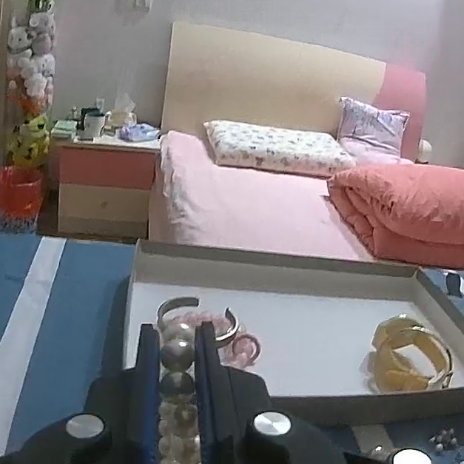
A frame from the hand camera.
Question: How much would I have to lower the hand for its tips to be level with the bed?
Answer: 147 mm

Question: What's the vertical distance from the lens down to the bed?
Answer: 231 mm

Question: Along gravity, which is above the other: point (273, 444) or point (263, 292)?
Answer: point (273, 444)

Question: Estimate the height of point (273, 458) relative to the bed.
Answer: 171 mm

